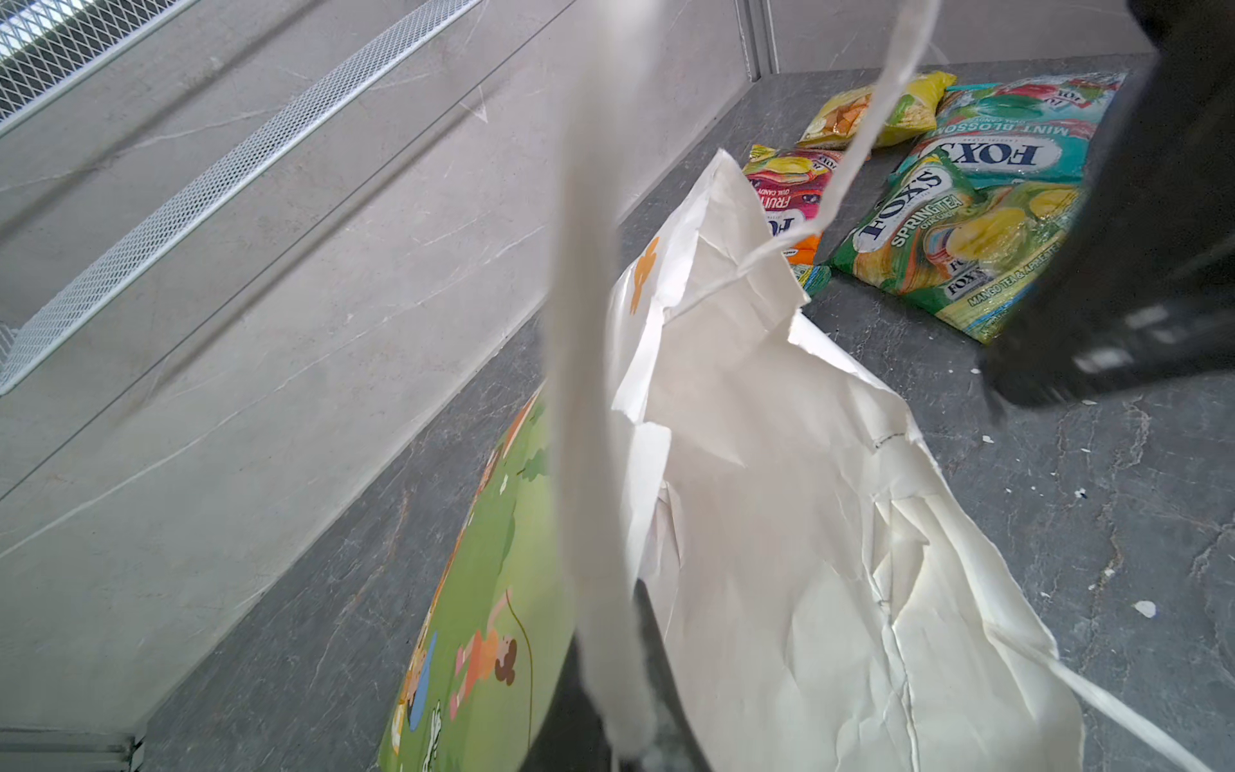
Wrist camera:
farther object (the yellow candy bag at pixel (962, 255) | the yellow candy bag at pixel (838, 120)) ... The yellow candy bag at pixel (838, 120).
